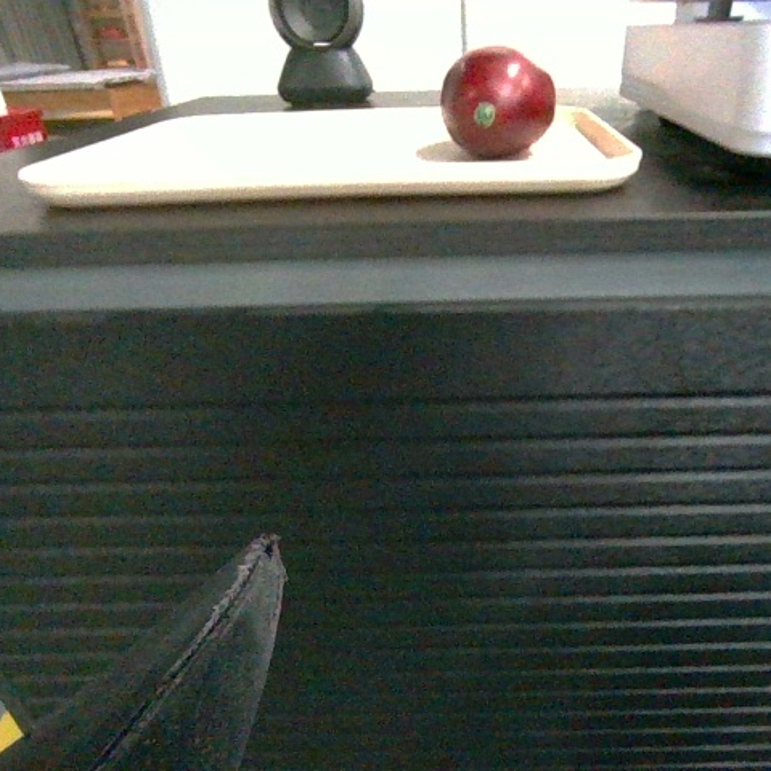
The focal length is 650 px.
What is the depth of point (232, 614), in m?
0.083
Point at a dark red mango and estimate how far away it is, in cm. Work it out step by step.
Pixel: (498, 103)
Endpoints: (440, 102), (556, 102)
Apparent size = 556 - 440 = 116 px
Physical size ≈ 6.4 cm
Depth = focal length * physical size / apparent size = 650 * 6.4 / 116 = 35.9 cm
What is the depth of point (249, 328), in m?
0.294
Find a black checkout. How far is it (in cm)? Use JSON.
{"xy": [468, 241], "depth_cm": 28.1}
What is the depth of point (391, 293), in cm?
28.9
